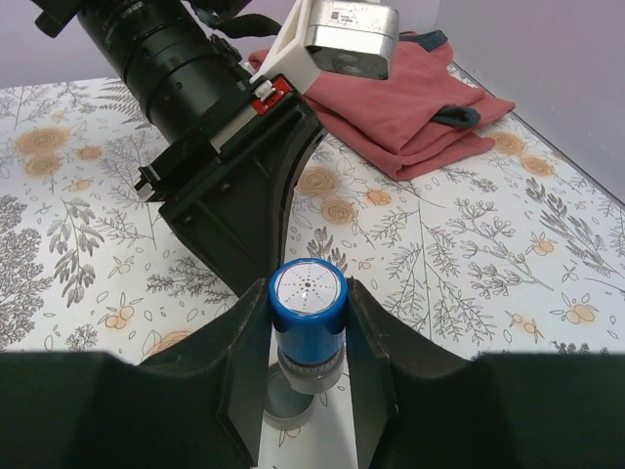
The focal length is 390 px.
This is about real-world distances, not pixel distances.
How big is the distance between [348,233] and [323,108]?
0.159 metres

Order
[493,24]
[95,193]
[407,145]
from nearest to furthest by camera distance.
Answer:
[95,193] → [407,145] → [493,24]

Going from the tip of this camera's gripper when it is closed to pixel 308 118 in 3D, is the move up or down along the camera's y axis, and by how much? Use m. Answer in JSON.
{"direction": "up", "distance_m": 0.080}

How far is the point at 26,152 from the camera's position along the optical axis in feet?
1.143

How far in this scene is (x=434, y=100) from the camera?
1.224ft

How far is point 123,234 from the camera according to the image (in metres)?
0.288

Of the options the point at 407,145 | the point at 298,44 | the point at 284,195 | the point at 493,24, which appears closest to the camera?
the point at 298,44

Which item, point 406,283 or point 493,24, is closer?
point 406,283

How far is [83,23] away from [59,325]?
0.179 meters

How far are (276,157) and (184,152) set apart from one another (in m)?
0.047

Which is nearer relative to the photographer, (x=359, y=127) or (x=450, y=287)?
(x=450, y=287)

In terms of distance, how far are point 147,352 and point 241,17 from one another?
0.686ft

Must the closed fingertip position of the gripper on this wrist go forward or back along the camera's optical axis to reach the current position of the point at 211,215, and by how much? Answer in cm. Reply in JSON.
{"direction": "forward", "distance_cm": 6.1}

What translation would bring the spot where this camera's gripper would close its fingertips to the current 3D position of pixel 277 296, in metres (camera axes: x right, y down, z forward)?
(-0.010, 0.000, -0.022)

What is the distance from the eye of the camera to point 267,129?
0.196 metres

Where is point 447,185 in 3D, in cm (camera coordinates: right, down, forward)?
(11.9, -4.7, 33.7)

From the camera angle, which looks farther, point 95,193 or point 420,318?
point 95,193

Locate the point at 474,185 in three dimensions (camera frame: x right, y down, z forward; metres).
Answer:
(0.143, -0.047, 0.338)

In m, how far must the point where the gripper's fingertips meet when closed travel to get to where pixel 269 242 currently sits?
0.074

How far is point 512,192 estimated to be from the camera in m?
0.333

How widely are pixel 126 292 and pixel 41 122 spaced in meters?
0.250

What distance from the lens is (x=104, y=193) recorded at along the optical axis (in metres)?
0.315

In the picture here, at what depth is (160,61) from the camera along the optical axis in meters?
0.201

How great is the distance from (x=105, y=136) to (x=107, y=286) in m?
0.185

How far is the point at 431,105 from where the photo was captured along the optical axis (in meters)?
0.359

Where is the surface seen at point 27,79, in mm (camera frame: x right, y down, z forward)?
(-348, -194, 463)

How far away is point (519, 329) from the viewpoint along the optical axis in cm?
24.5
